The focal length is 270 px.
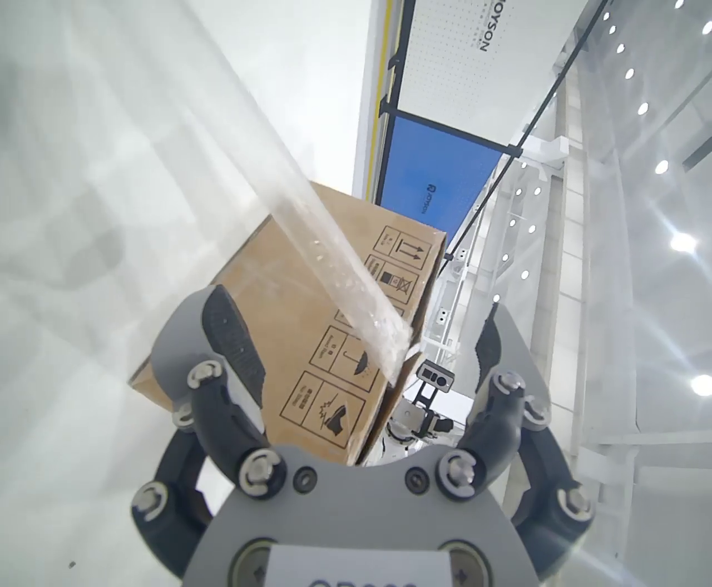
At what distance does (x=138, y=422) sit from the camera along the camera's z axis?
0.191 m

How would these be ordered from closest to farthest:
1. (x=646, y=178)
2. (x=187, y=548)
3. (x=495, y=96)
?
(x=187, y=548)
(x=495, y=96)
(x=646, y=178)

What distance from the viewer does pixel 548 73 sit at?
1.545 m

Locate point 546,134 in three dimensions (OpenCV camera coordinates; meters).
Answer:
(3.774, -3.266, 5.196)

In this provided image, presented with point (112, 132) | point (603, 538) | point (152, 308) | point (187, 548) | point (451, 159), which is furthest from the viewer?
point (603, 538)

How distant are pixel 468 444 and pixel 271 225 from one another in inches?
9.14

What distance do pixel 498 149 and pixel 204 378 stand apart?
256.4 cm

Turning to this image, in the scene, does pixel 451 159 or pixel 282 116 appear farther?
pixel 451 159

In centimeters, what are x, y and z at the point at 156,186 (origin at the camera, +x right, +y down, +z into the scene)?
(-11.1, -5.8, 13.8)

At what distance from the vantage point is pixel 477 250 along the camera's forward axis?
21.278 ft

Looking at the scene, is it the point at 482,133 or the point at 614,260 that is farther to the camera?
the point at 614,260

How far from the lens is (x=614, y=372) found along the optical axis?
3.972 metres

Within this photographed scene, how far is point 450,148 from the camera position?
2219 mm

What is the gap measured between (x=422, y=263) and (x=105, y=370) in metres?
0.238

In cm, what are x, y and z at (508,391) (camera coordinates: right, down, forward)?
(4.4, 2.9, 7.9)

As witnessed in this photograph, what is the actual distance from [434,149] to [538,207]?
5.035 meters

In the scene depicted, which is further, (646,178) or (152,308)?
(646,178)

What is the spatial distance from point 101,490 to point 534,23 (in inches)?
94.51

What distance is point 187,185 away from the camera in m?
0.156

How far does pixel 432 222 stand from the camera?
9.608ft

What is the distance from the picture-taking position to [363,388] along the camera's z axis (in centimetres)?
18.6

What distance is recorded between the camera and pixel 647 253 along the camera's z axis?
12.690ft

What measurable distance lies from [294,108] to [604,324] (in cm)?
602.5
